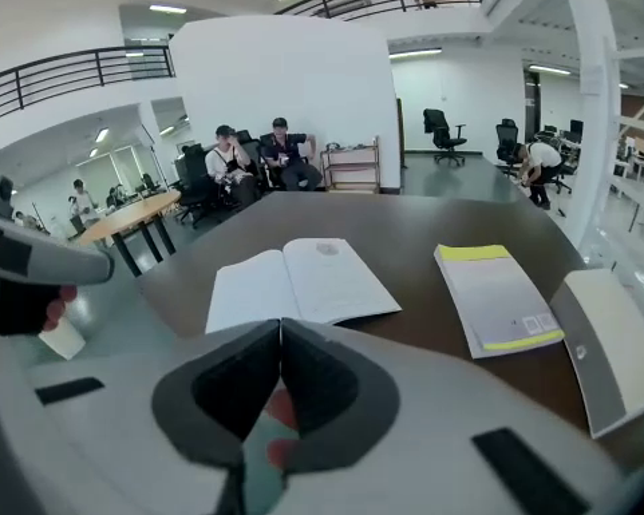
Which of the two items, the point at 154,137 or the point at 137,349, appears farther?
the point at 154,137

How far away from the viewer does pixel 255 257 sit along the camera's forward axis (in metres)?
0.540

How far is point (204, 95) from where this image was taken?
8.576 feet

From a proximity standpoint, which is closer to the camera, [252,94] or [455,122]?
[252,94]

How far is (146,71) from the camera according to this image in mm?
2002

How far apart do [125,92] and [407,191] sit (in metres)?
5.155

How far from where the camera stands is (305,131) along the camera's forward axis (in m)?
2.508

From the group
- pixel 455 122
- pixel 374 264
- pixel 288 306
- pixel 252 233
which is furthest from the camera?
pixel 455 122

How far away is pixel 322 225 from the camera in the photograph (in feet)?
2.192

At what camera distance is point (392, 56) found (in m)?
3.111

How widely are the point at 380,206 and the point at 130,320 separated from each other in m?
2.103

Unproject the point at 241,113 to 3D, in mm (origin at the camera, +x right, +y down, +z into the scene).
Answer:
(-1255, -2379, 2632)

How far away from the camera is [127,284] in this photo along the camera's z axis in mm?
1711

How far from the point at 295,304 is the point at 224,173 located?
212.7 cm

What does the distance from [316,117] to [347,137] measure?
50.8cm

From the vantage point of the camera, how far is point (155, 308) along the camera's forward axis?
403mm

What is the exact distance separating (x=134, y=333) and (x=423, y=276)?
1953mm

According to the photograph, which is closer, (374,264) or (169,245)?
(374,264)

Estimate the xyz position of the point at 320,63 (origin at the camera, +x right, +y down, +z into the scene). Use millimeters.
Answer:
(103, -2413, 1888)

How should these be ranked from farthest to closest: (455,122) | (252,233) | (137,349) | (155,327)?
1. (455,122)
2. (155,327)
3. (137,349)
4. (252,233)

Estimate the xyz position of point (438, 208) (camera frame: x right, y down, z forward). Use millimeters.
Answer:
(413, -160, 675)

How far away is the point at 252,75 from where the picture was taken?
7.183 feet

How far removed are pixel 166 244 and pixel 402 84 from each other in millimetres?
5437
